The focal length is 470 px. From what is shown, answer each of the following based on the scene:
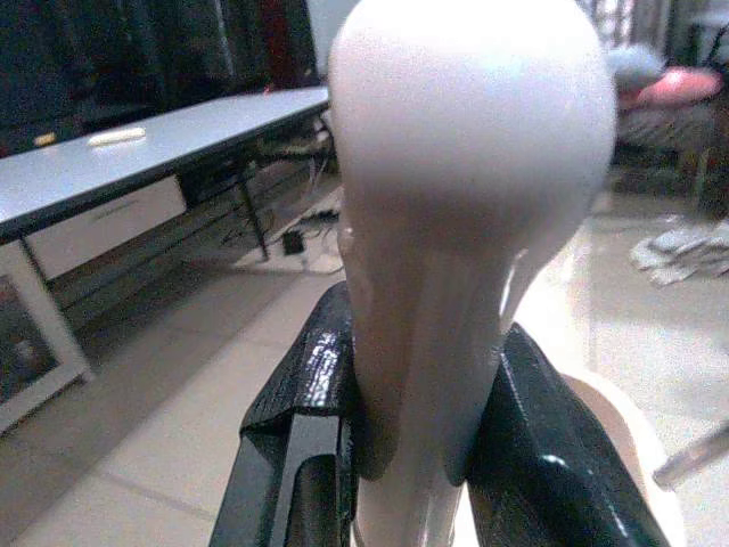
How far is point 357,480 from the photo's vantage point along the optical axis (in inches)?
2.80

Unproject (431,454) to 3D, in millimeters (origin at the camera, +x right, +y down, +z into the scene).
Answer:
(9, 26, 66)

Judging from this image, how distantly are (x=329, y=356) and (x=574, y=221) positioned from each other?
38 mm

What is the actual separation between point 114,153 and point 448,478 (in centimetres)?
103.4

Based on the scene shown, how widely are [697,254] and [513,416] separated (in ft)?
5.001

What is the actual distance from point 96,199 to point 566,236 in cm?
78.8

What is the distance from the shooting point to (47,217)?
0.649m

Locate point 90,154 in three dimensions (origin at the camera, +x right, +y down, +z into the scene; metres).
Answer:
(-0.579, -0.250, 0.962)

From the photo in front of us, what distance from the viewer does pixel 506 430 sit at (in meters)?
0.065

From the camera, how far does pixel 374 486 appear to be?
0.076 metres

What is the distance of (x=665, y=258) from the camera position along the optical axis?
1.344 meters

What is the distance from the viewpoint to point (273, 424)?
0.063m

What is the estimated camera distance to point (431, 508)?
7.7cm

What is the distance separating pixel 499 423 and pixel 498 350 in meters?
0.015

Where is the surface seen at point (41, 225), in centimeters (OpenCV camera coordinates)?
(-46.4, -7.0, 65.7)

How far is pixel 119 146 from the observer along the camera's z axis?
1.000 m

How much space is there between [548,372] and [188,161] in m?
0.856

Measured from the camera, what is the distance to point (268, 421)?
0.064m
